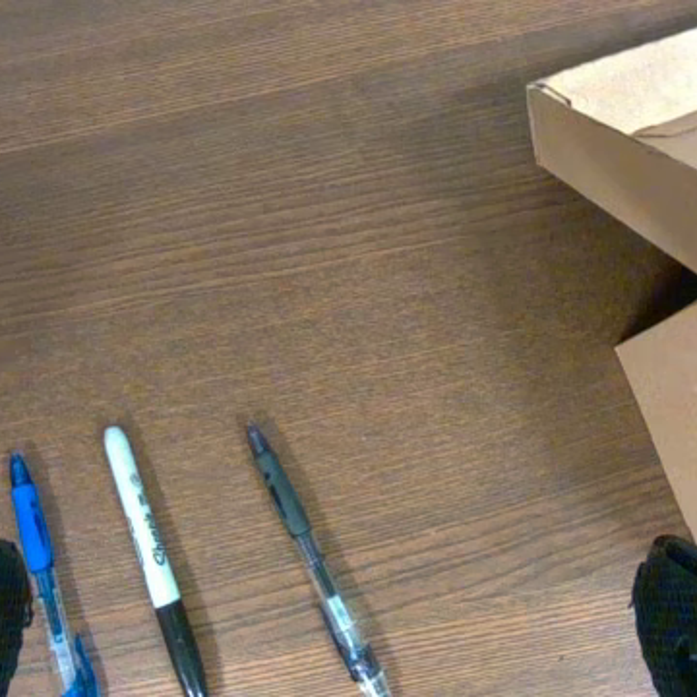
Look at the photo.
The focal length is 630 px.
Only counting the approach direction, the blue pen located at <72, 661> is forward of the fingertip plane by 0.122 m.
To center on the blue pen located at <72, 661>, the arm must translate left.
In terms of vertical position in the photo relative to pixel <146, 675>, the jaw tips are further up.
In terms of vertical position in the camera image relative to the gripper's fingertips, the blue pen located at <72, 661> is further down.
